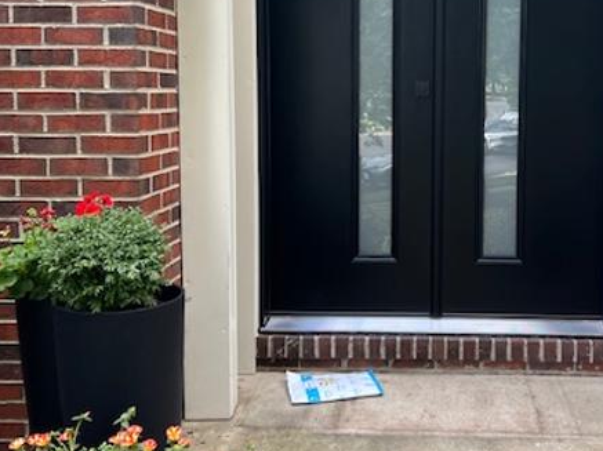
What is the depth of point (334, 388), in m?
2.99
